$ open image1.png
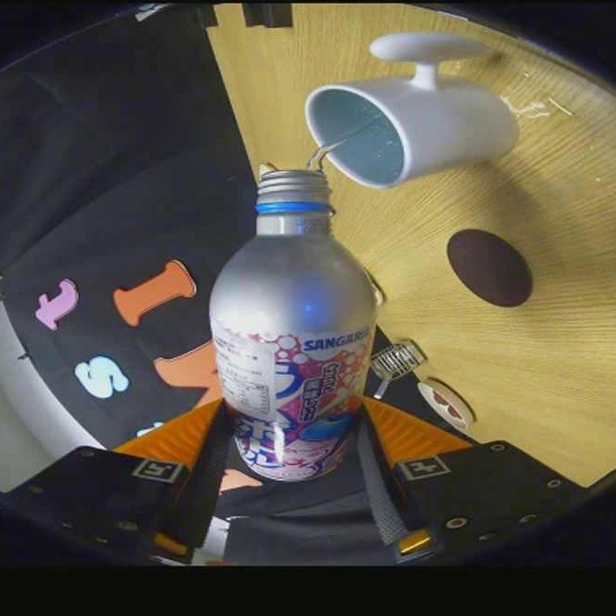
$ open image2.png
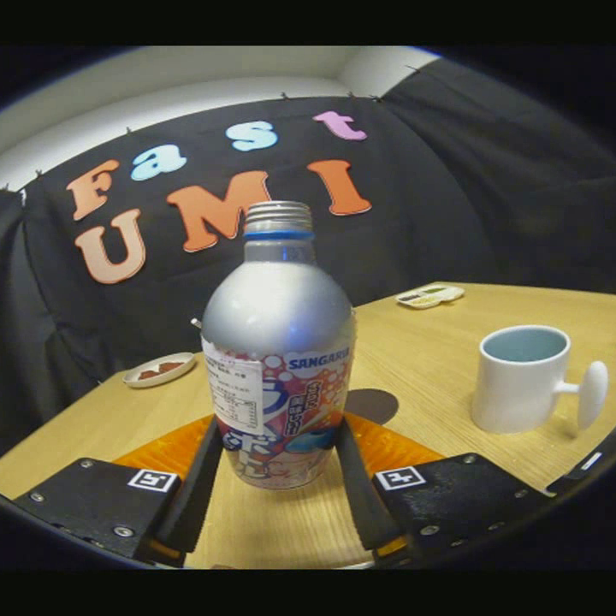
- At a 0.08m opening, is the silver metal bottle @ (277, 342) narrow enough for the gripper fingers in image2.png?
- Yes
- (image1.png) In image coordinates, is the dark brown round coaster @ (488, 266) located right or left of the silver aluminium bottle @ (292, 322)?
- Right
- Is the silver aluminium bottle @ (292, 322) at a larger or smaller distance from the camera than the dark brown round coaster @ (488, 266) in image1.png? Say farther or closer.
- Closer
